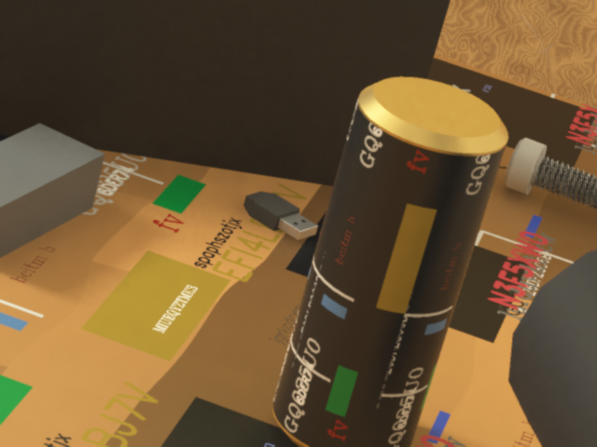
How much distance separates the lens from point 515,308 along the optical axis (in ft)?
3.104

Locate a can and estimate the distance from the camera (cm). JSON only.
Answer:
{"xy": [388, 264], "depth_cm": 76.4}

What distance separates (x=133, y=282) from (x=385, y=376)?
14.3 centimetres

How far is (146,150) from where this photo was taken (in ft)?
3.240

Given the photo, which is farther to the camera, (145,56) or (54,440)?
(145,56)

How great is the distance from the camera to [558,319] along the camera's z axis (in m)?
0.685

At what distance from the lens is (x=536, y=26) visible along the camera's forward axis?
4.888 feet

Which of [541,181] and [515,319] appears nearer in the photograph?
[515,319]

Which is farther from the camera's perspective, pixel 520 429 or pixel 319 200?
pixel 319 200

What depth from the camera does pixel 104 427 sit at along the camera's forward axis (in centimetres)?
78.7

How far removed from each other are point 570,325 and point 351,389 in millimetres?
127

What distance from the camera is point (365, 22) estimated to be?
3.192ft

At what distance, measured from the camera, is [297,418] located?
800mm

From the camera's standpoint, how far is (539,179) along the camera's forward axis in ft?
3.427

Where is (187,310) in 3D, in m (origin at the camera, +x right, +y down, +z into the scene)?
(-0.043, 0.034, 0.876)

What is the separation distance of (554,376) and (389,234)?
0.103 m

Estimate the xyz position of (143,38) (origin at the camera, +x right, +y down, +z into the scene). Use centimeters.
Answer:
(-6.7, -7.9, 96.2)

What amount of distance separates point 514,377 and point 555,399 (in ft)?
0.123
